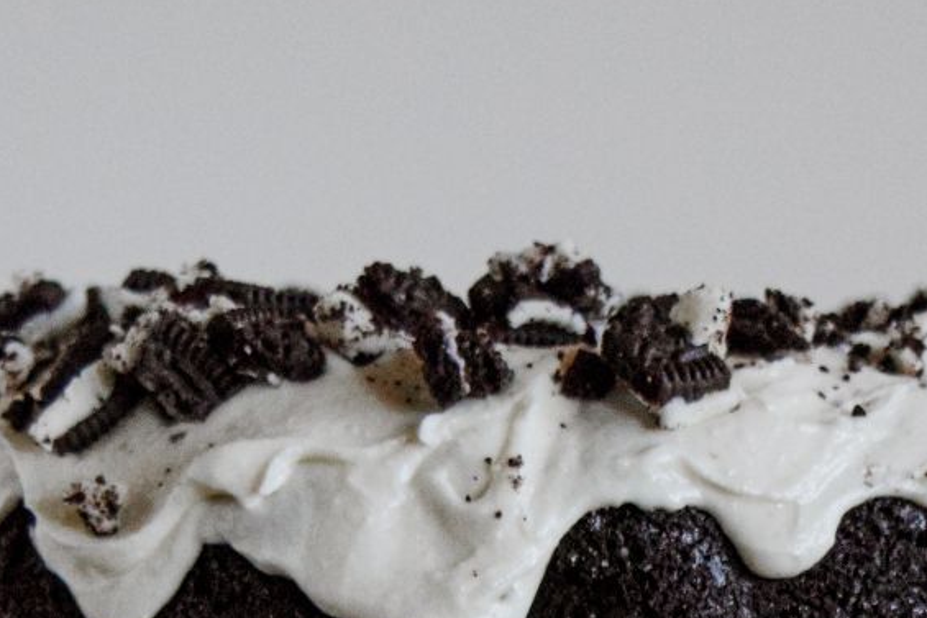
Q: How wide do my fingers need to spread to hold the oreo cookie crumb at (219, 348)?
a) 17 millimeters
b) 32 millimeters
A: a
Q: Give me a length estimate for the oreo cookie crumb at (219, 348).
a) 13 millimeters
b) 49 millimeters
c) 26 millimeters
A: c
